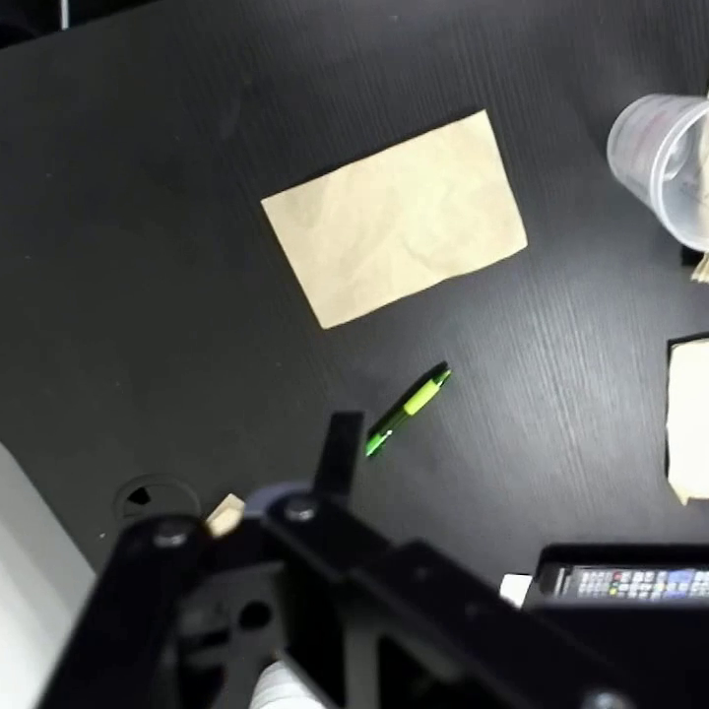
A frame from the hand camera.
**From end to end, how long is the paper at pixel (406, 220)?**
0.165 m

